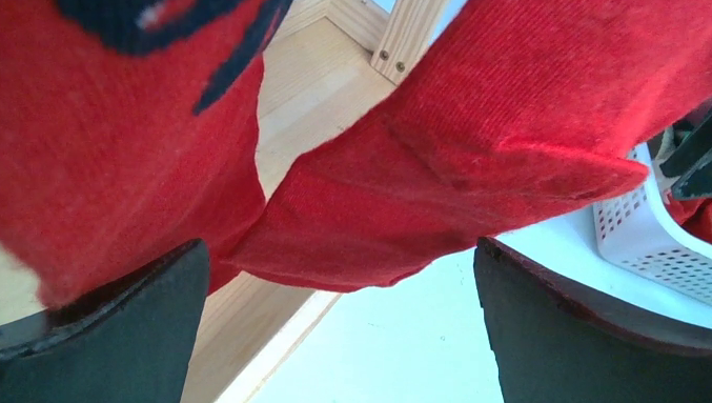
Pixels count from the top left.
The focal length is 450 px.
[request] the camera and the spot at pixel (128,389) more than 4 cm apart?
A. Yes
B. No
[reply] A
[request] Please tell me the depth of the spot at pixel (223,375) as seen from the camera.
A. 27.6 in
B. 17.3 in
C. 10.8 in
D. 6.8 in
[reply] C
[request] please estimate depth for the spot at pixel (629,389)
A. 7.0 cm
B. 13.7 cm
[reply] A
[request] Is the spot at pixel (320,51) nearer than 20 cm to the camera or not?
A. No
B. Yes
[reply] A
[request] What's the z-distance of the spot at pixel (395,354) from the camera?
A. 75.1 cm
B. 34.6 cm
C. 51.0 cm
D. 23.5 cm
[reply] B
